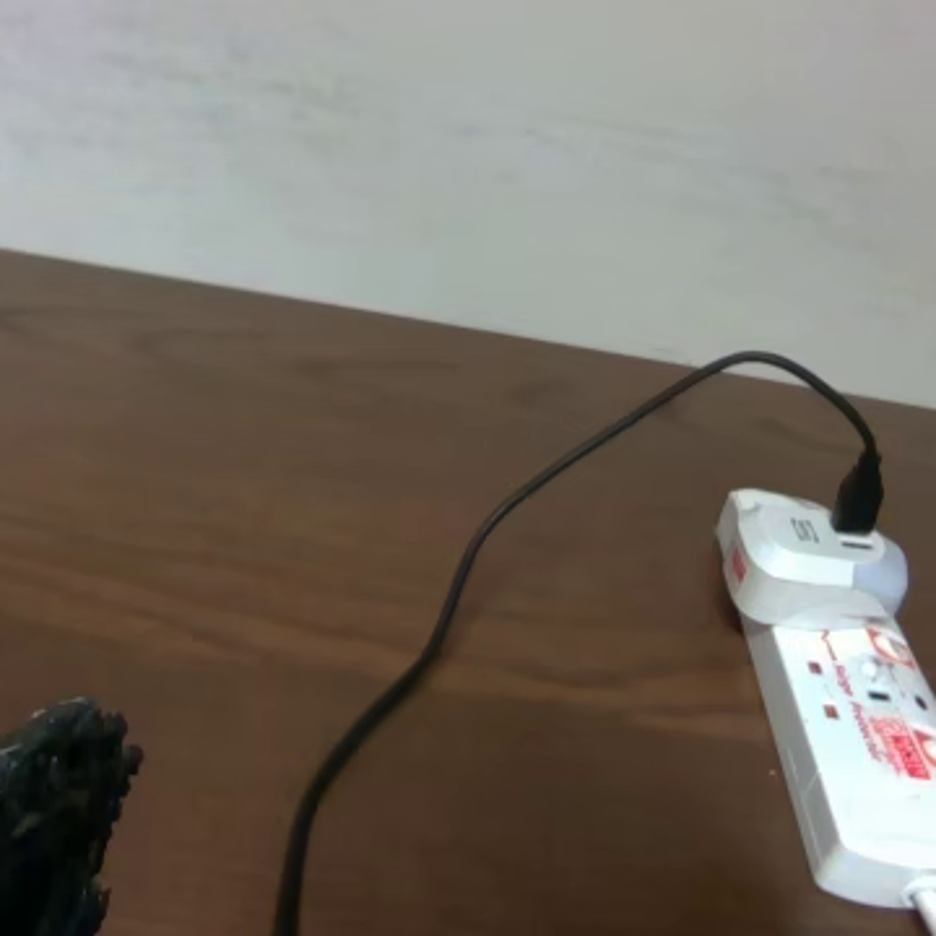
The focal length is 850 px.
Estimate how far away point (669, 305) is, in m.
0.60
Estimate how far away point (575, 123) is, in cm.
54.5
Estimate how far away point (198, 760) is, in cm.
27.6
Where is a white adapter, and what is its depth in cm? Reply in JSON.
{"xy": [817, 581], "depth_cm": 33.6}
